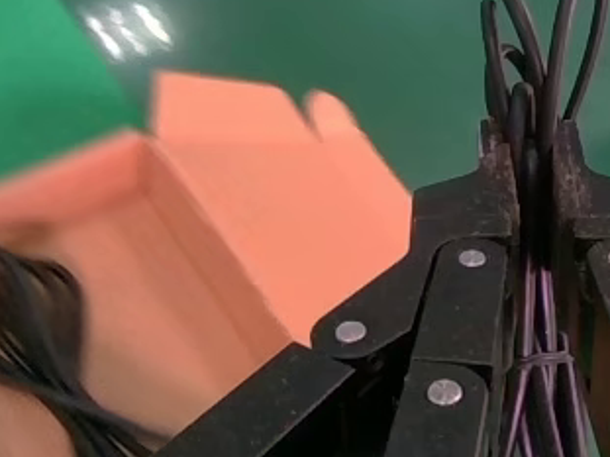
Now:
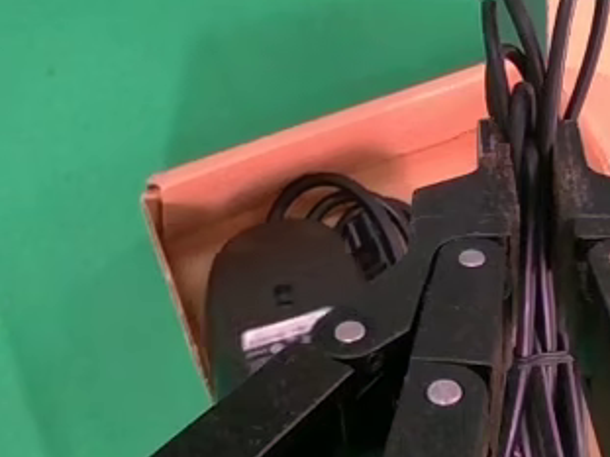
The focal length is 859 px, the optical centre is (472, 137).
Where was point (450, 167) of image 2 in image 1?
[99, 232]
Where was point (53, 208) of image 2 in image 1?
out of view
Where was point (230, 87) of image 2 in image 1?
out of view
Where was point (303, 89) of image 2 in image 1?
out of view
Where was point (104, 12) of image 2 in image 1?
out of view
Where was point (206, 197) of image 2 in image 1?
out of view
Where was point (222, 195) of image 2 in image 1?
out of view
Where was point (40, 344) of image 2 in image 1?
out of view
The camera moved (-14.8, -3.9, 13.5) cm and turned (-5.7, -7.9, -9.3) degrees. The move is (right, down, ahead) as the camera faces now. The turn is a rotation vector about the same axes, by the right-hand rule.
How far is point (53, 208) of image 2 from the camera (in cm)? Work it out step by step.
Same point in image 1: out of view, so can't triangulate
Depth by eye ~ 35.0 cm
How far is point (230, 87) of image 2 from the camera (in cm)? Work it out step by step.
Same point in image 1: out of view, so can't triangulate
Depth by eye ~ 40.2 cm
